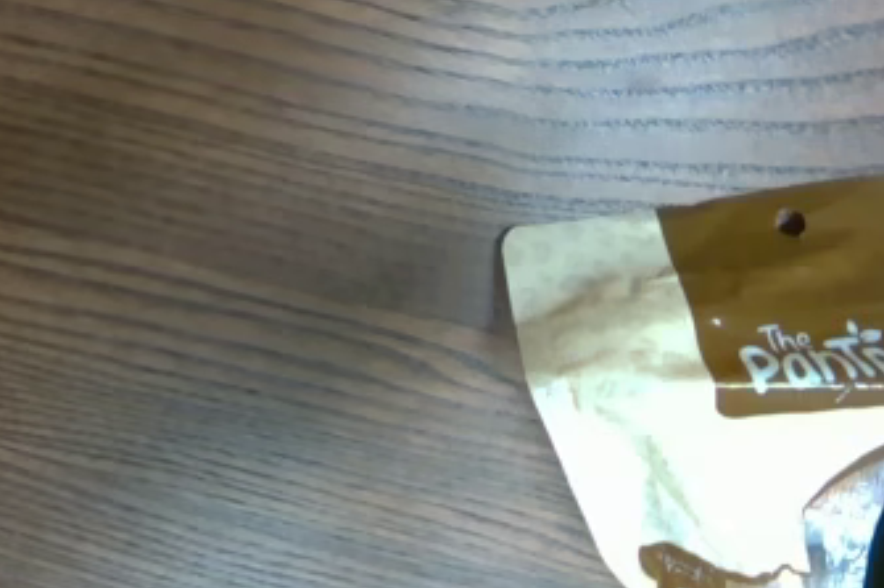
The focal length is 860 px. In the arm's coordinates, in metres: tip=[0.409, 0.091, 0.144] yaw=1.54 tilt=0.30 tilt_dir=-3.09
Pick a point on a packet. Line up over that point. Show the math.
Packet: at (798, 344)
Going straight down, the gripper lands at: (381, 274)
Error right in the image ~ 0.105 m
Error up in the image ~ -0.011 m
Image right, in the arm's axes = (cos(yaw), sin(yaw)) = (cos(1.54), sin(1.54)) = (0.031, 1.000)
Image up, in the arm's axes = (-sin(yaw), cos(yaw)) = (-1.000, 0.031)
Move = error right * image right + error up * image up = 0.105 * (0.031, 1.000) + (-0.011) * (-1.000, 0.031) = (0.014, 0.105) m
New position = tip + move = (0.409, 0.091) + (0.014, 0.105) = (0.423, 0.196) m
Length of the move = sqrt(0.014**2 + 0.105**2) = 0.106 m
Lined up already (within 0.02 m)? 0.106 >= 0.02, so no
